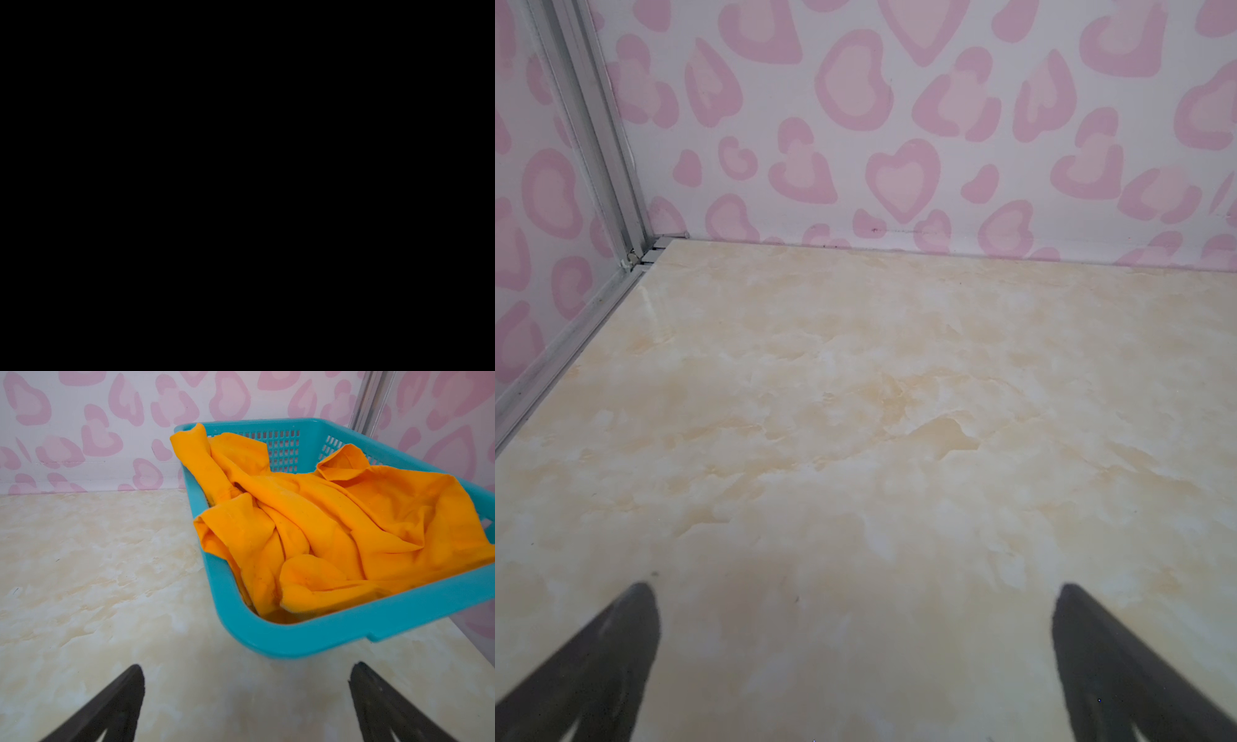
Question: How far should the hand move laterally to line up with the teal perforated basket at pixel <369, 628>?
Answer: 6 cm to the right

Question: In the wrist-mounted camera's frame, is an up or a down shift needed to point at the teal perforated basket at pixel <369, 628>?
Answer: up

